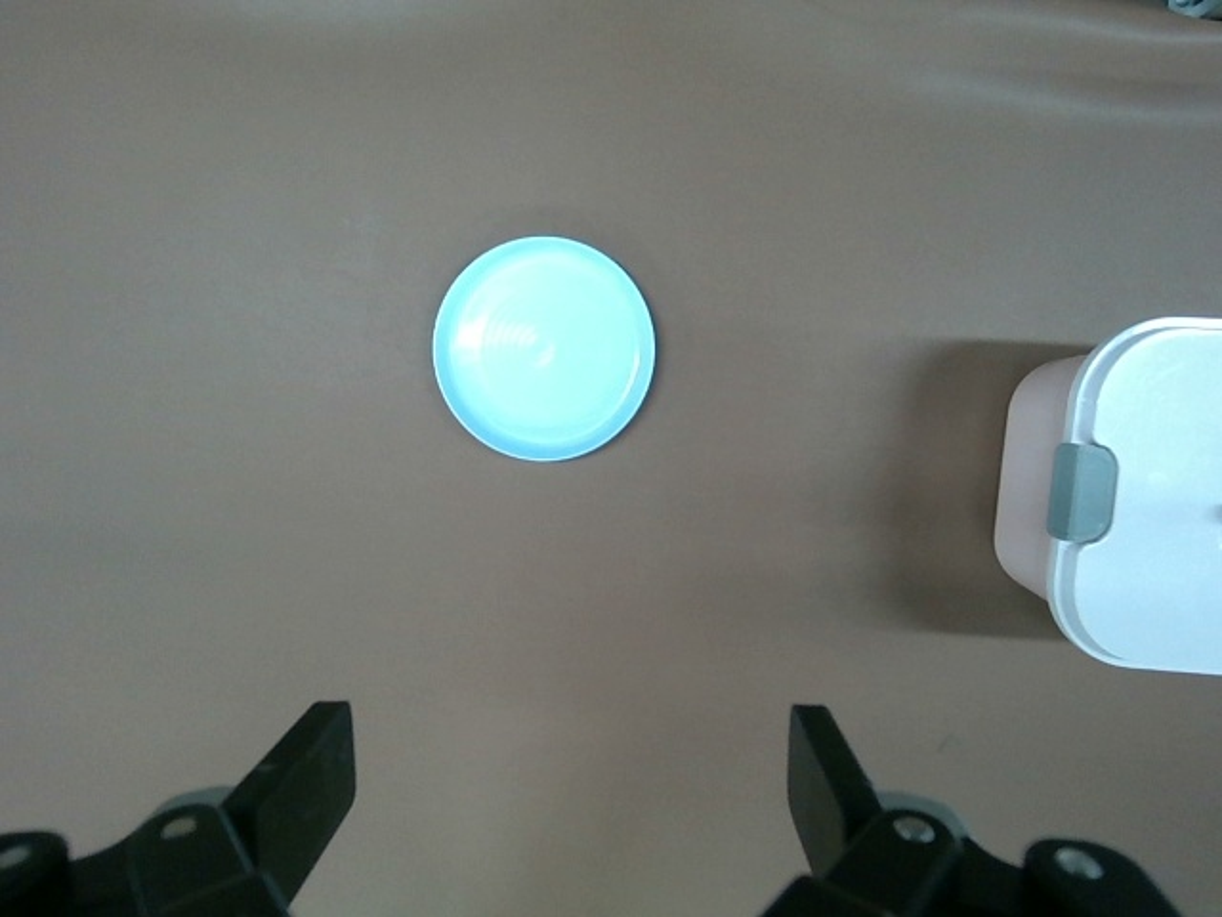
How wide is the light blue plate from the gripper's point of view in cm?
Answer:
18.7 cm.
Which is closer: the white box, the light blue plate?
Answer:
The white box.
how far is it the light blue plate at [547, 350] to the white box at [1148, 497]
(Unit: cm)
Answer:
45.1 cm.
